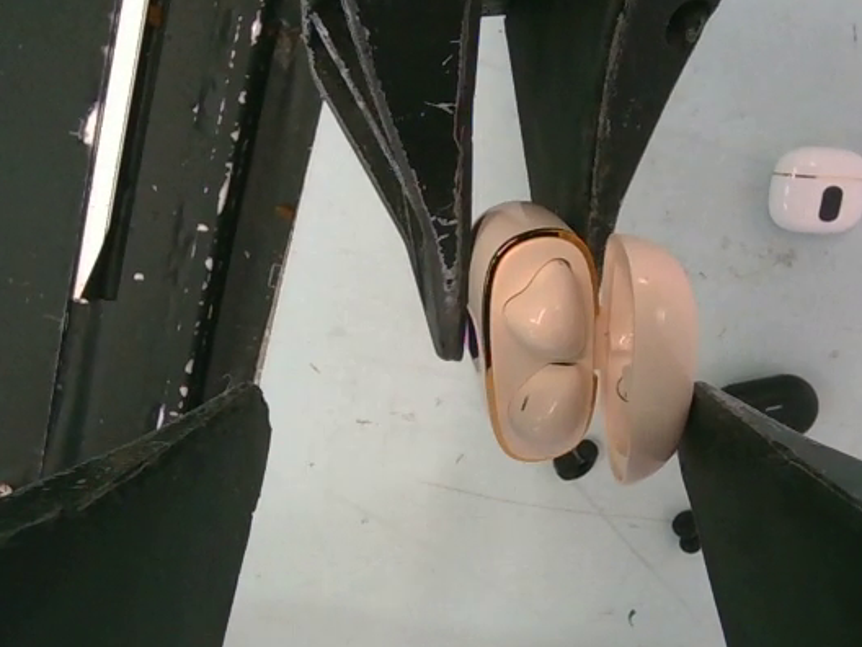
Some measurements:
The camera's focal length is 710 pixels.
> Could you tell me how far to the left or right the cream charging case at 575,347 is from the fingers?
Right: 2.0 cm
